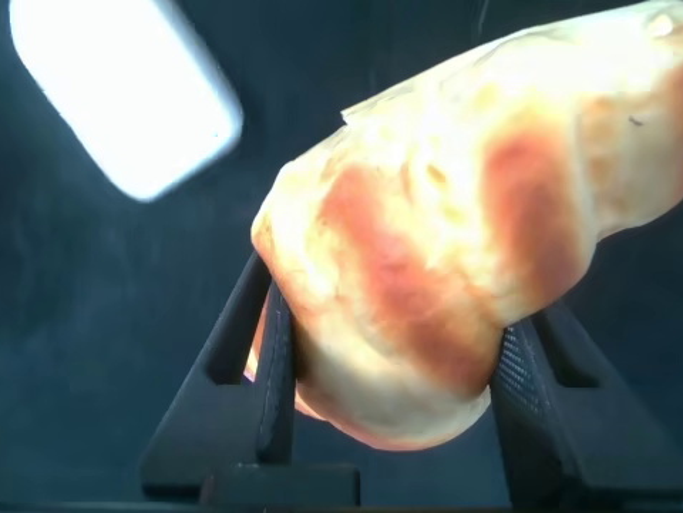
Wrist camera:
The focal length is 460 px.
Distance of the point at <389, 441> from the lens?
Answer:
108 millimeters
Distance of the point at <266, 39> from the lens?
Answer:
186 millimeters
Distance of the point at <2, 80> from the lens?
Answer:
208 millimeters
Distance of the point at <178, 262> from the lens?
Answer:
231 millimeters
